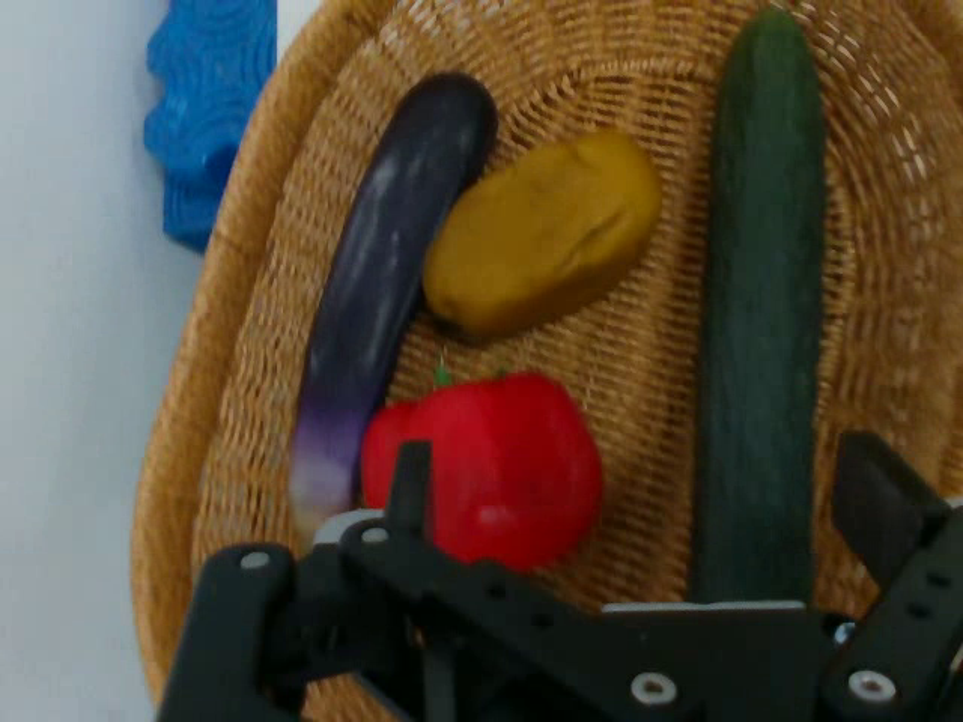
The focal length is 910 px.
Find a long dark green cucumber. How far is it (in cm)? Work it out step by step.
Location: (760, 301)
Edges: (705, 305), (822, 311)
Apparent size = sqrt((822 - 705)^2 + (311 - 305)^2) = 117 px
Actual size: about 3.6 cm
Depth = focal length * actual size / apparent size = 910 * 3.6 / 117 = 28.0 cm
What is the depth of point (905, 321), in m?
0.305
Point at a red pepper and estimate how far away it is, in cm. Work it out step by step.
Location: (488, 465)
Edges: (365, 500), (599, 457)
Apparent size = sqrt((599 - 365)^2 + (500 - 457)^2) = 238 px
Actual size: about 8.6 cm
Depth = focal length * actual size / apparent size = 910 * 8.6 / 238 = 32.9 cm
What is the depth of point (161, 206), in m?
0.601
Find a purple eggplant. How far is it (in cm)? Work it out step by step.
Location: (385, 288)
Edges: (296, 500), (461, 73)
Apparent size = sqrt((461 - 296)^2 + (500 - 73)^2) = 458 px
Actual size: about 17.7 cm
Depth = focal length * actual size / apparent size = 910 * 17.7 / 458 = 35.2 cm
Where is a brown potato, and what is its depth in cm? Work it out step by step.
Location: (542, 230)
Edges: (425, 305), (656, 171)
Apparent size = sqrt((656 - 425)^2 + (305 - 171)^2) = 267 px
Actual size: about 9.5 cm
Depth = focal length * actual size / apparent size = 910 * 9.5 / 267 = 32.4 cm
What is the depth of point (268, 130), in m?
0.340
